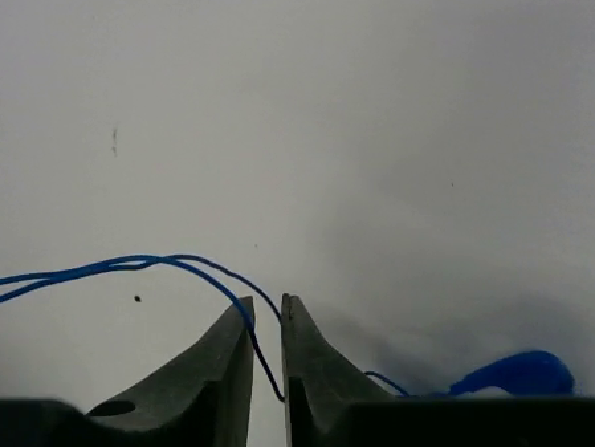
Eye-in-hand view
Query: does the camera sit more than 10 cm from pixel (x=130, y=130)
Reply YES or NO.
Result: YES
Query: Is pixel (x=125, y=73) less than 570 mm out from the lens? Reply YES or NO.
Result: YES
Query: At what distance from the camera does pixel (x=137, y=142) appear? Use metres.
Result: 0.251
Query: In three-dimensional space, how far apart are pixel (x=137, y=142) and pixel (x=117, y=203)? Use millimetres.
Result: 33
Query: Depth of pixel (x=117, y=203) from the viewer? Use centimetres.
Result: 26.0
